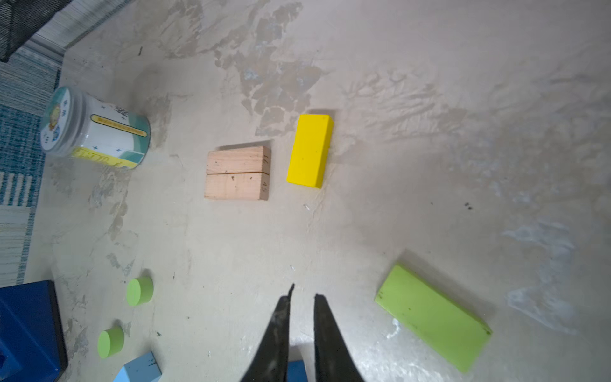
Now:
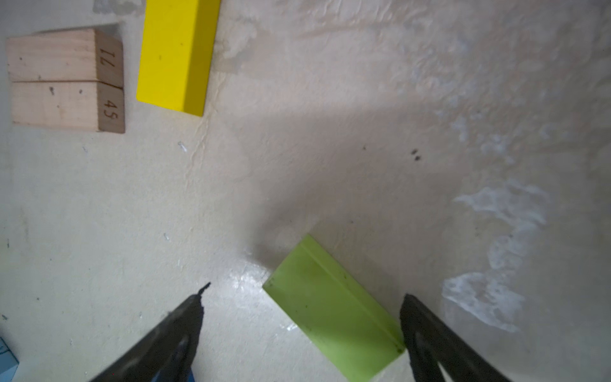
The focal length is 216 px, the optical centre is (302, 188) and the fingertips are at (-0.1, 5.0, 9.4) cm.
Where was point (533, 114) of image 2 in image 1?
[543, 178]
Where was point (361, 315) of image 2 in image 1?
[453, 311]
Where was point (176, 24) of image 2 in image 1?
[313, 142]
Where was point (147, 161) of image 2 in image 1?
[281, 217]
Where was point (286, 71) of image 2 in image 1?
[375, 161]
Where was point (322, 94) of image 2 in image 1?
[399, 173]
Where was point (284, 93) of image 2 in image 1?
[374, 173]
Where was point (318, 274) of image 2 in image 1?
[414, 284]
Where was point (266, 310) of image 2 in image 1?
[368, 321]
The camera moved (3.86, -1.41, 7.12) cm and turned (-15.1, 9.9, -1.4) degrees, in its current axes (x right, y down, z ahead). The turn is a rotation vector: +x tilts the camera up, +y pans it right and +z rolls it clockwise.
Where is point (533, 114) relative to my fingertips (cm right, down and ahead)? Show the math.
In image 1: (543, 178)
Lens distortion: small
Corrected for the turn = (543, 178) rotated by (15.1, -9.9, 1.4) degrees = (480, 130)
Disparity in x = 480 - 533 = -53 px
Pixels from centre = 480 - 302 = 178 px
Depth = (focal length * move right - pixels from centre * move ahead) / disparity = (216 * 3.86 - 178 * 7.12) / (-53) = (833.76 - 1267.36) / (-53) = -433.6 / (-53) = 8.2 cm
Right of the camera: about 8.9 cm
Down from the camera: about -2.7 cm
Offset = (right, down, depth) - fingertips = (8.9, -2.7, 8.2) - (-0.1, 5.0, 9.4) = (9.0, -7.7, -1.2) cm
Between the fingers? no
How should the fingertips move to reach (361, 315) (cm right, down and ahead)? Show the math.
In image 1: (453, 311)
Lens distortion: small
Corrected for the turn = (453, 311) rotated by (15.1, -9.9, 1.4) degrees = (390, 239)
Disparity in y = 239 - 315 = -76 px
Pixels from centre = 239 - 188 = 51 px
Depth = (focal length * move down - pixels from centre * move ahead) / disparity = (216 * (-1.41) - 51 * 7.12) / (-76) = (-304.56 - 363.12) / (-76) = -667.68 / (-76) = 8.8 cm
Right of the camera: about 2.4 cm
Down from the camera: about 4.9 cm
Offset = (right, down, depth) - fingertips = (2.4, 4.9, 8.8) - (-0.1, 5.0, 9.4) = (2.5, -0.1, -0.6) cm
Between the fingers? maybe
